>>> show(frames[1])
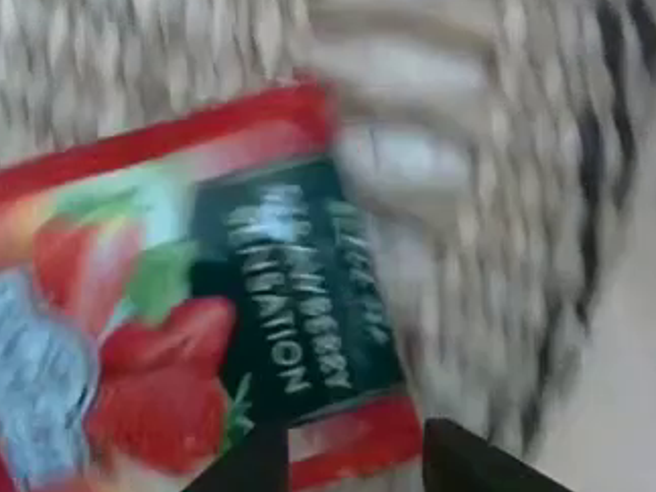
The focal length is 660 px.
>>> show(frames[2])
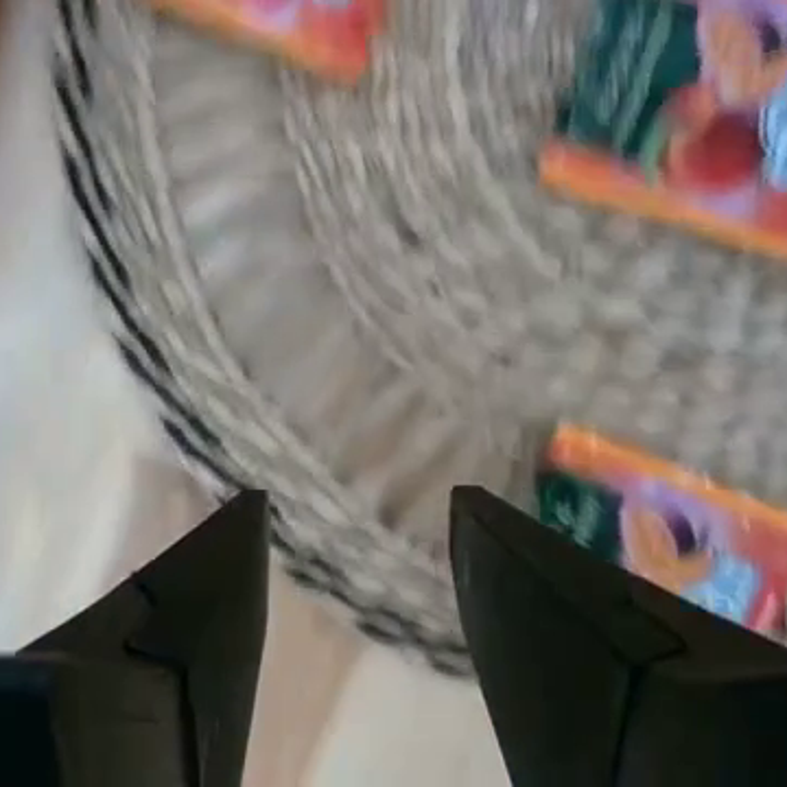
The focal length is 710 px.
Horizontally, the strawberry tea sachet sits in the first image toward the left.
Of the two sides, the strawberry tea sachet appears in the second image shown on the right.
